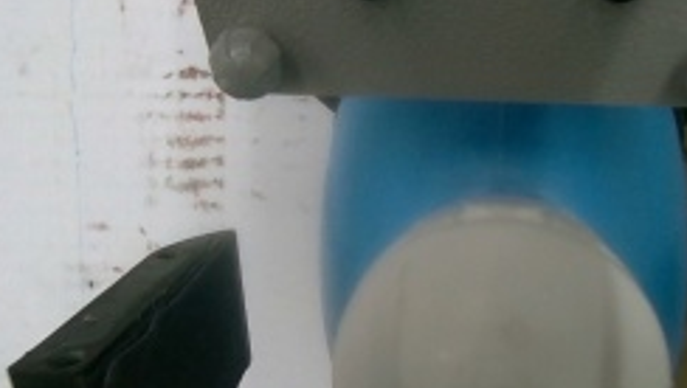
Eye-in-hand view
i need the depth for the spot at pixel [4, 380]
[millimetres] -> 361 millimetres or so.
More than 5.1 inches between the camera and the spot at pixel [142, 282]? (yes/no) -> no
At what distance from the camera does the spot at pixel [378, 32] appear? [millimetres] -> The camera is 69 millimetres from the spot at pixel [378, 32].
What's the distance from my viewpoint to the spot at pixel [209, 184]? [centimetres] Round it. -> Roughly 33 centimetres from the viewpoint.
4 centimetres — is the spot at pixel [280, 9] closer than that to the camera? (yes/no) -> no
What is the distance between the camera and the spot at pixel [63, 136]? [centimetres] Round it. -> Looks like 34 centimetres.
